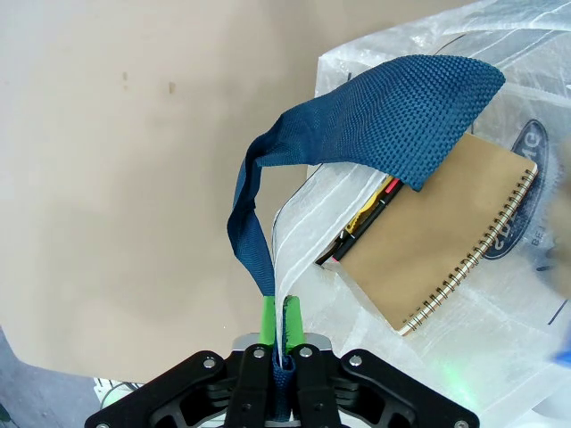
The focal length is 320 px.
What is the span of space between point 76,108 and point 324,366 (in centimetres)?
27.5

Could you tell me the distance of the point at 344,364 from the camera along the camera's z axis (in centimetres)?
9.2

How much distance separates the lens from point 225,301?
0.995ft

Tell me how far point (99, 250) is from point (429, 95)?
28.8cm

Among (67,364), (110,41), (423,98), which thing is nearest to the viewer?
(423,98)

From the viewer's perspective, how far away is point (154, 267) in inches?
10.99

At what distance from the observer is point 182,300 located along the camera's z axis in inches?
11.62

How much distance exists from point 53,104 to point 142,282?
7.34 inches

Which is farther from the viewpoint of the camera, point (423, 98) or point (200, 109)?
point (200, 109)

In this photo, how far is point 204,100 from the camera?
242 millimetres

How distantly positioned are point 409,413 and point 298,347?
4.4cm

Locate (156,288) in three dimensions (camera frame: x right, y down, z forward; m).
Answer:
(-0.129, 0.055, 0.286)

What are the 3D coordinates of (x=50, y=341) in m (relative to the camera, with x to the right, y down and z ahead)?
(-0.276, 0.126, 0.281)

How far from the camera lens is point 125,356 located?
0.303 metres

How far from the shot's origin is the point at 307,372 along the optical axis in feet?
0.289

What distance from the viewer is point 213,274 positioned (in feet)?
0.960

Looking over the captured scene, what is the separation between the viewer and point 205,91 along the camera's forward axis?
240 millimetres

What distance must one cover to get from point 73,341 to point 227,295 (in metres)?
0.191

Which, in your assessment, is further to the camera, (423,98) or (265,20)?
(265,20)

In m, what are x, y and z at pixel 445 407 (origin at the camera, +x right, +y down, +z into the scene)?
(0.041, 0.048, 0.071)

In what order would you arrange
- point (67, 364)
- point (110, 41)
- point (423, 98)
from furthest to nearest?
1. point (67, 364)
2. point (110, 41)
3. point (423, 98)

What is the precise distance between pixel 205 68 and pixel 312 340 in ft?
0.735

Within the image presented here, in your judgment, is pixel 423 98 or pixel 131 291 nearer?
pixel 423 98
